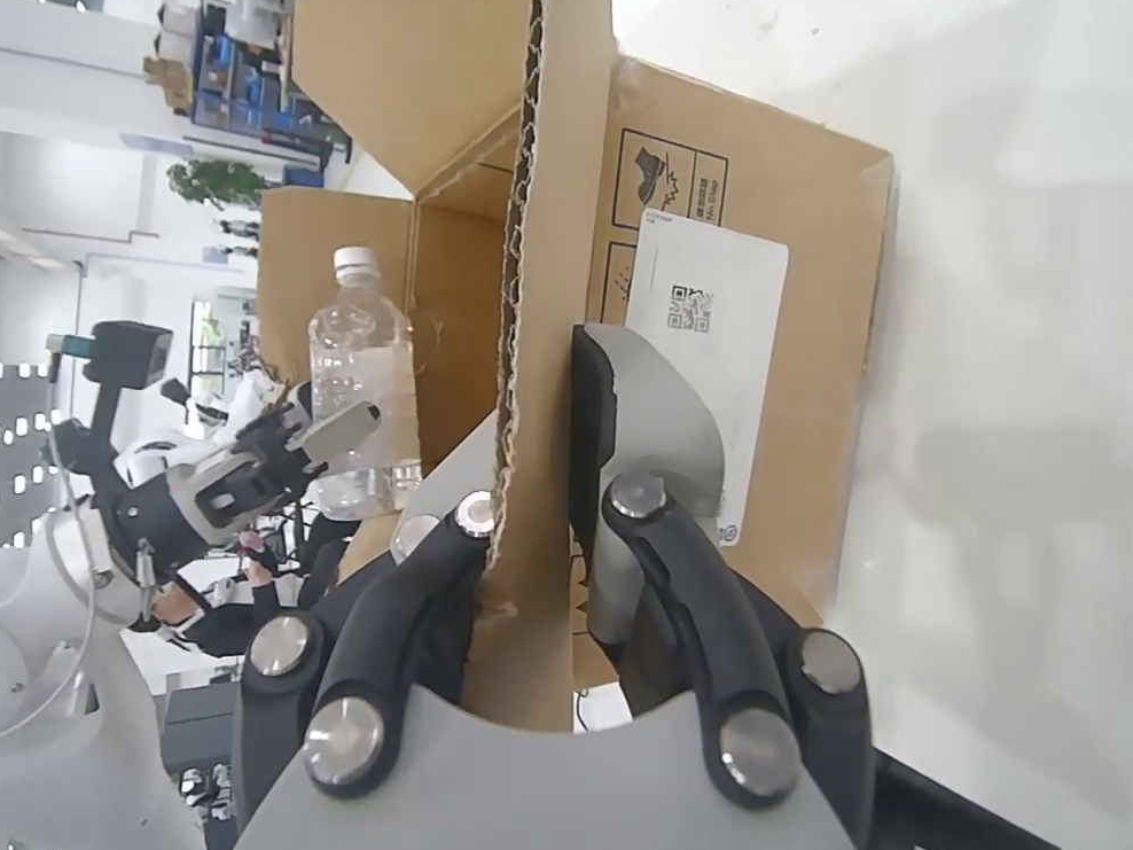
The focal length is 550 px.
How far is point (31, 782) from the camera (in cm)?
28.1
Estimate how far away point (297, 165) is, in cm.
497.1
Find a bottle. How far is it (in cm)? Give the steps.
Position in the image: (358, 337)
Endpoints: (361, 246), (367, 516)
Size in pixels = √((367 - 361)² + (516 - 246)²) = 270 px
Physical size ≈ 17.7 cm
Depth = focal length × physical size / size in pixels = 550 × 17.7 / 270 = 36.1 cm
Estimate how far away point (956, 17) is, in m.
0.229
